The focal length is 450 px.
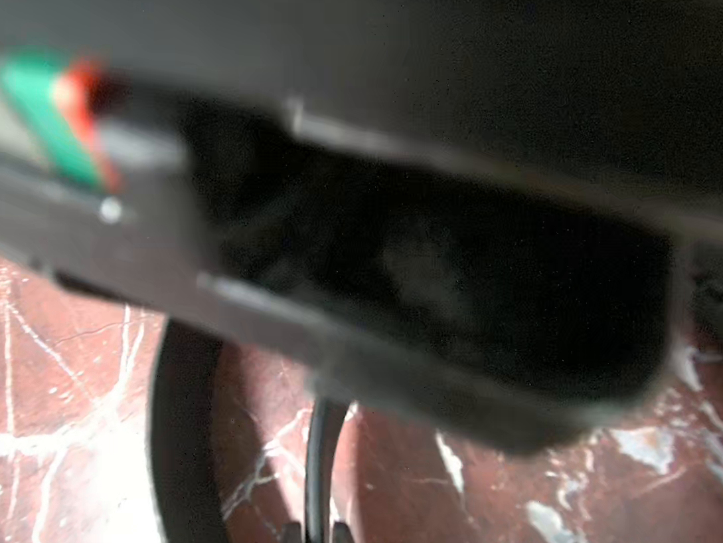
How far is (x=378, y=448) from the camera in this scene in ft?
0.437

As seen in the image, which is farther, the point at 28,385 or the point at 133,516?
the point at 28,385

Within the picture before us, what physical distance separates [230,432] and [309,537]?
0.191ft

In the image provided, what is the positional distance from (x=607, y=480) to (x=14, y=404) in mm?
199

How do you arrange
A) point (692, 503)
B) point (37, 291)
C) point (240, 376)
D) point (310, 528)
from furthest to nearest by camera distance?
point (37, 291) → point (240, 376) → point (692, 503) → point (310, 528)

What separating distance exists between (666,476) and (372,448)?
7.5cm

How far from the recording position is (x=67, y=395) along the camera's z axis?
15.4cm

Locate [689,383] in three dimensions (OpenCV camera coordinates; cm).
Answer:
(8.6, 2.8, 12.9)

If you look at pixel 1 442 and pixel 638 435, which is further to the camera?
pixel 1 442

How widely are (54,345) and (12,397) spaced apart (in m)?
0.024

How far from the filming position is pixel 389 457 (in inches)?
5.19

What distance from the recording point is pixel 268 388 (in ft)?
0.472

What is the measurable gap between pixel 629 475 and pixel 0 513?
0.199 metres

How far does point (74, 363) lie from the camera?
0.517 ft

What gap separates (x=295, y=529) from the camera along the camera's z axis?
0.087 m

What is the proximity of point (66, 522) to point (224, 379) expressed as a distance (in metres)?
0.069

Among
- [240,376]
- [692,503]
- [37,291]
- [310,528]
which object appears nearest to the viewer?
[310,528]

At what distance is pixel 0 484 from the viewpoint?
0.145m

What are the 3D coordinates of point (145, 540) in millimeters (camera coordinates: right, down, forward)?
(-69, 80, 133)

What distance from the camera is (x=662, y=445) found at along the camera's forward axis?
4.90 inches

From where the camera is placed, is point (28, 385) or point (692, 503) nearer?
point (692, 503)

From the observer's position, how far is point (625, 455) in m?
0.125

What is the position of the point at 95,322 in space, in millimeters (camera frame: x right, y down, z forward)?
(-104, 19, 162)
